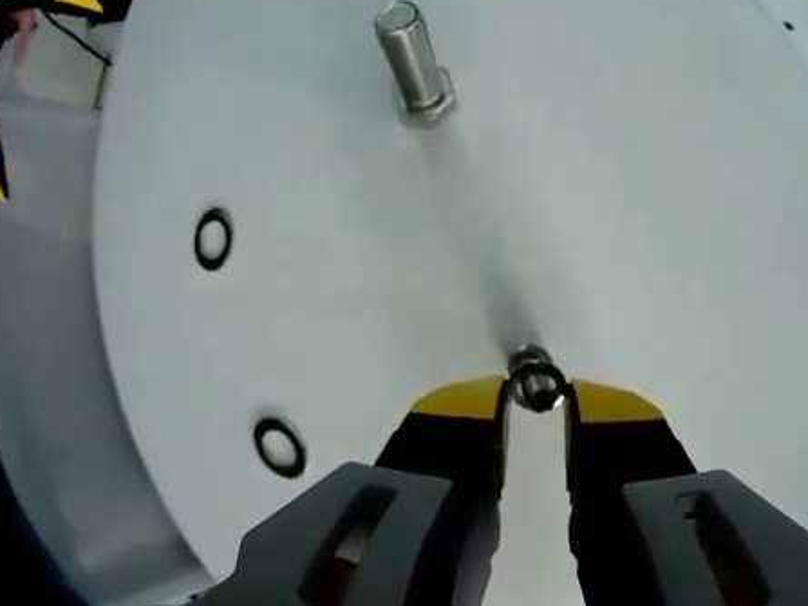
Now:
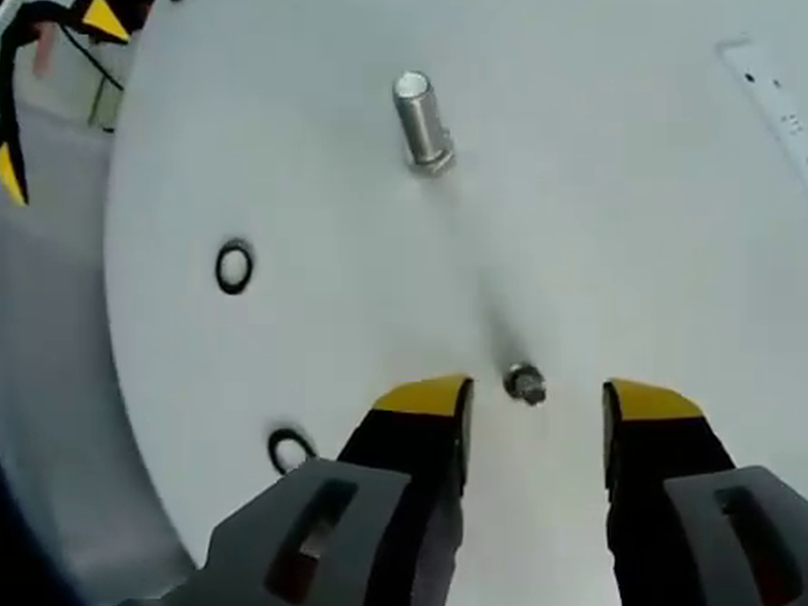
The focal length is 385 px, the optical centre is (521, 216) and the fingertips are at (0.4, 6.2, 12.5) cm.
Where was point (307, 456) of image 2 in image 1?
[296, 449]
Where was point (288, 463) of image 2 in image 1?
[276, 457]
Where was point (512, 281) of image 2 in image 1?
[520, 245]
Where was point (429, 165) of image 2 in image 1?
[424, 112]
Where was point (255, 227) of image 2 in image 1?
[236, 194]
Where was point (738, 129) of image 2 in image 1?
[778, 79]
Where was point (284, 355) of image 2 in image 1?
[267, 338]
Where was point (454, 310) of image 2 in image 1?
[452, 281]
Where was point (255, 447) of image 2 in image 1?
[243, 439]
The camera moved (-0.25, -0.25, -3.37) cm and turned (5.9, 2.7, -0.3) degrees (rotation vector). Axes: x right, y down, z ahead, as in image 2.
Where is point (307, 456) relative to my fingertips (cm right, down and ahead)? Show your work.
Same point in image 1: (296, 449)
Lens distortion: noticeable, but triangulation still works here
Corrected for the turn = (296, 449) rotated by (-5.9, -2.7, 0.3) degrees = (252, 514)
Parallax in y = 514 - 456 = 58 px
Pixels from centre = 514 - 216 = 298 px
Depth = (focal length × move down - pixels from centre × move ahead) / parallax = (385 × (-0.25) - 298 × (-3.37)) / 58 = (-96.25 - (-1004.26)) / 58 = 908.01 / 58 = 15.7 cm
Right of the camera ≈ -11.8 cm
Down from the camera ≈ 13.3 cm
Offset = (right, down, depth) - fingertips = (-11.8, 13.3, 15.7) - (0.4, 6.2, 12.5) = (-12.2, 7.1, 3.2) cm
Between the fingers? no
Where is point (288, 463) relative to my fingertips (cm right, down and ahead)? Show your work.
Same point in image 1: (276, 457)
Lens distortion: too large to triangulate
Depth by eye ≈ 15.5 cm
Right of the camera ≈ -13.3 cm
Down from the camera ≈ 14.1 cm
Offset = (right, down, depth) - fingertips = (-13.3, 14.1, 15.5) - (0.4, 6.2, 12.5) = (-13.7, 7.9, 3.0) cm
Between the fingers? no
